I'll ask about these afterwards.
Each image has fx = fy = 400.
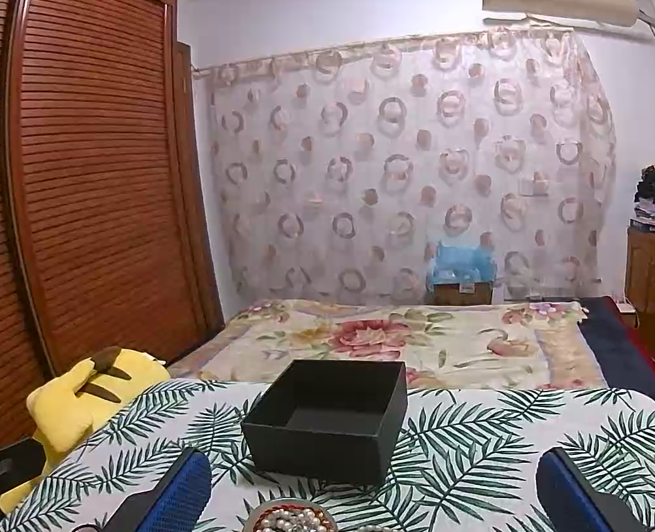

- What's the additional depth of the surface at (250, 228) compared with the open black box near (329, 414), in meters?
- 2.04m farther.
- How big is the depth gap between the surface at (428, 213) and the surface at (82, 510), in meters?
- Depth difference is 1.88m.
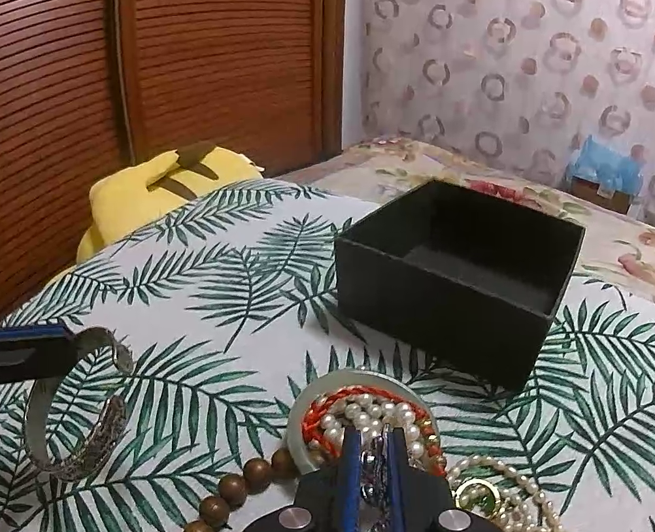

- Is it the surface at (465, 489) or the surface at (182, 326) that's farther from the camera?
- The surface at (182, 326) is deeper.
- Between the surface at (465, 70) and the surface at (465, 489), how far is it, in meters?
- About 2.15m apart.
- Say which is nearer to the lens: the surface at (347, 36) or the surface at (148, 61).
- The surface at (148, 61) is nearer the lens.
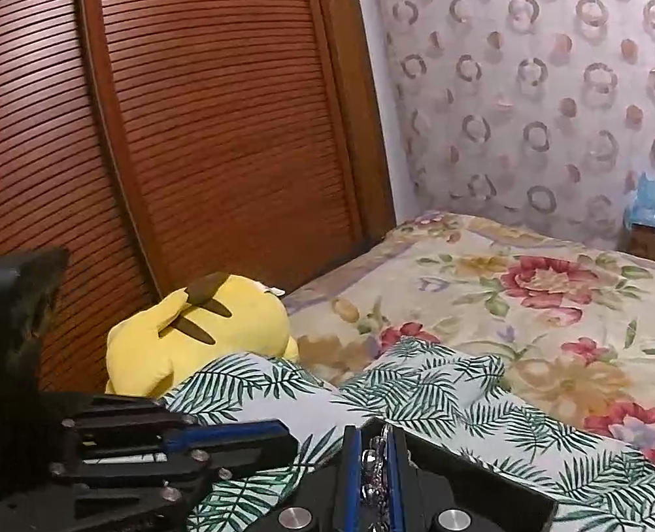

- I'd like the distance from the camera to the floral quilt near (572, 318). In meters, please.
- Close to 0.80m.
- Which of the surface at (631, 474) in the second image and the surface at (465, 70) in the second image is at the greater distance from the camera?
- The farther one is the surface at (465, 70) in the second image.
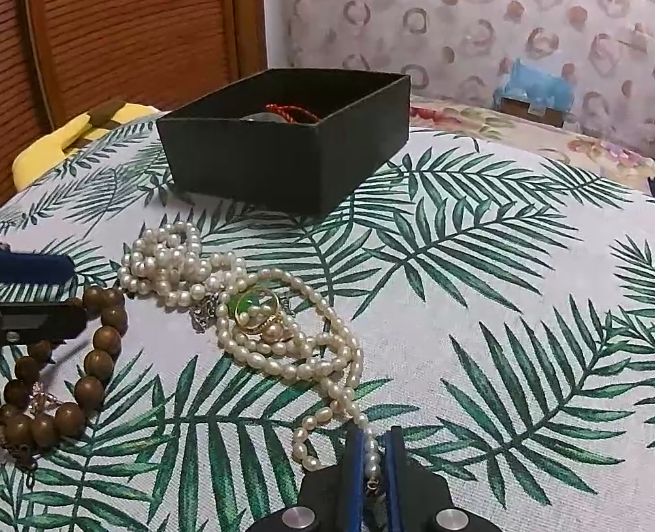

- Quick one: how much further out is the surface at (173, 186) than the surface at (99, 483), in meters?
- The surface at (173, 186) is farther by 0.17m.
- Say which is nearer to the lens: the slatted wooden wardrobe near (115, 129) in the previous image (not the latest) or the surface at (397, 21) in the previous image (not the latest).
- The slatted wooden wardrobe near (115, 129) in the previous image (not the latest) is closer to the camera.
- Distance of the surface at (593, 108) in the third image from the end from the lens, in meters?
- Maybe 1.56m.
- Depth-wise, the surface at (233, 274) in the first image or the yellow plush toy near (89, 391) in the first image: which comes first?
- It looks like the yellow plush toy near (89, 391) in the first image is nearer.
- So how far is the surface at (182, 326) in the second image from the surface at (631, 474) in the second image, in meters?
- Looks like 0.29m.
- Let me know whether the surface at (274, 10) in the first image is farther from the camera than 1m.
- yes
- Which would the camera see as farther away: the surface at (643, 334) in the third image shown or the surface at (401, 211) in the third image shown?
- The surface at (401, 211) in the third image shown lies farther out.
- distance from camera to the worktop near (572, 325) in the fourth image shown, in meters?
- Around 0.15m.
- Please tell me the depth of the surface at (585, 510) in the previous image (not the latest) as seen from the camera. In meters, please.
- Maybe 0.18m.
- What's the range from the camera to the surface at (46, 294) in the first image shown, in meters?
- About 0.85m.
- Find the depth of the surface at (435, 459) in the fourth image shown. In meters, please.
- I'd say 0.12m.
